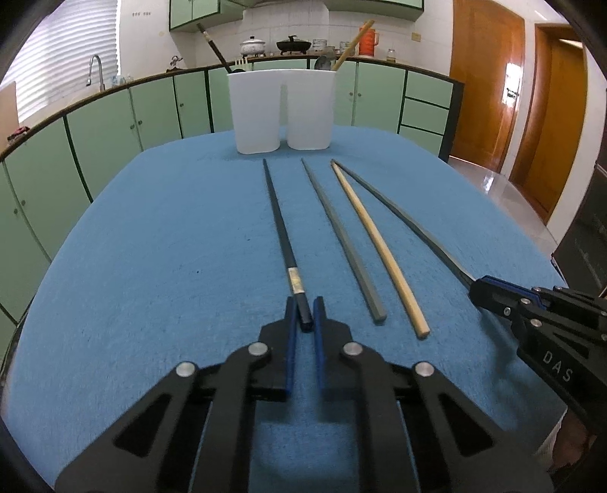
What's the z-distance of the blue table at <152, 266> from the camera, in inches? Return JSON. -> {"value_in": 6.0}
What's the z-distance of the black chopstick at <279, 228> from the camera, in inches? Return JSON. -> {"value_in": 7.1}
What's the z-distance of pixel <332, 394> from the camera, in inches? Return JSON. -> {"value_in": 2.7}
What's the z-distance of the white two-compartment holder at <257, 111> from the camera, in inches? Return JSON. -> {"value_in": 10.5}
What's the z-distance of the wooden chopstick at <376, 243> from the camera, in inches? Return JSON. -> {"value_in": 6.6}
What's the z-distance of pixel <445, 131> from the camera, in inches? Return JSON. -> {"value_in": 55.1}
